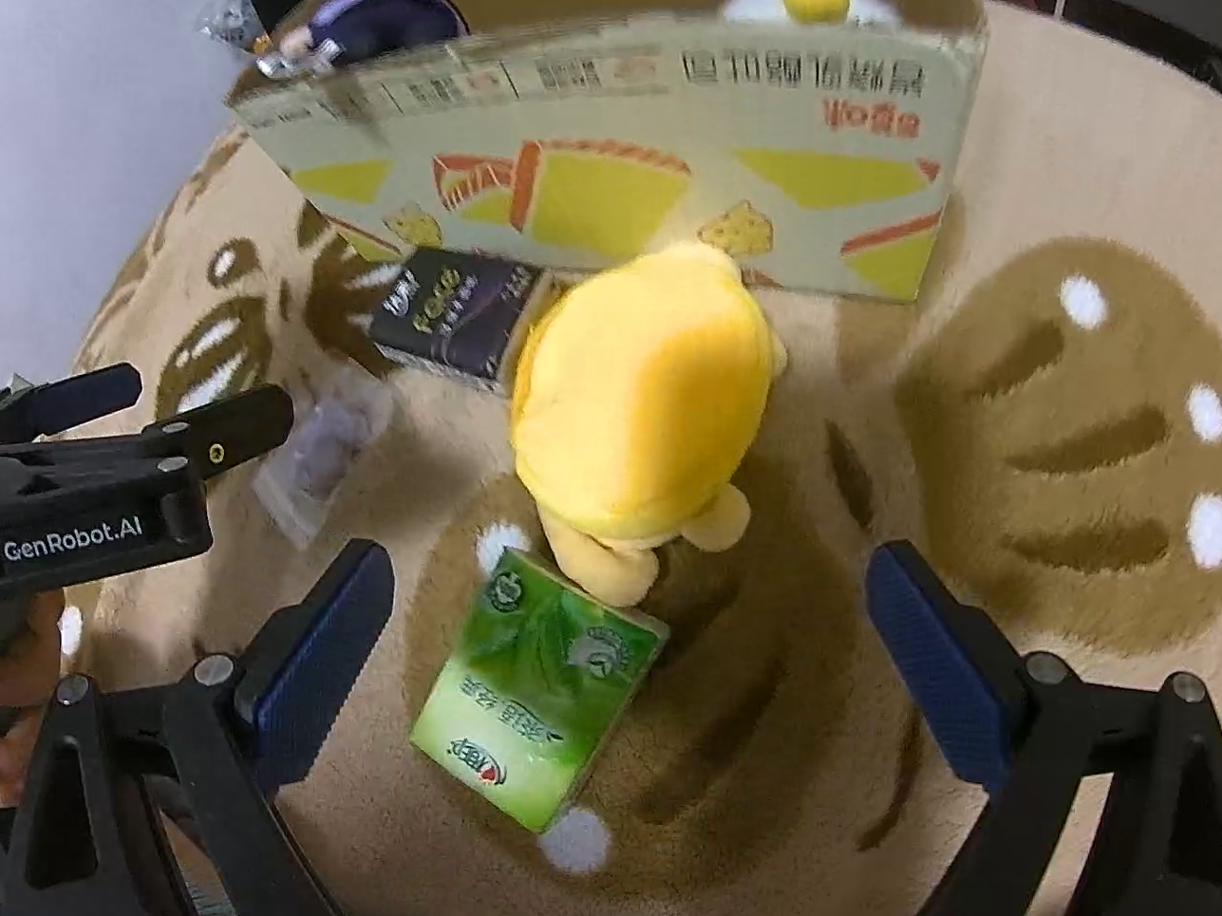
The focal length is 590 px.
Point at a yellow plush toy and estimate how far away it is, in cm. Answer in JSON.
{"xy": [642, 403], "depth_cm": 15.7}
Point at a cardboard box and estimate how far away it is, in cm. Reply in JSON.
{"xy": [632, 149], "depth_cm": 15.4}
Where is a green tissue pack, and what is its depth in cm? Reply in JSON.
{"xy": [536, 683], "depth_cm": 14.3}
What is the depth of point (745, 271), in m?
0.20
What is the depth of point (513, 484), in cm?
19.8
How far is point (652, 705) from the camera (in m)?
0.16
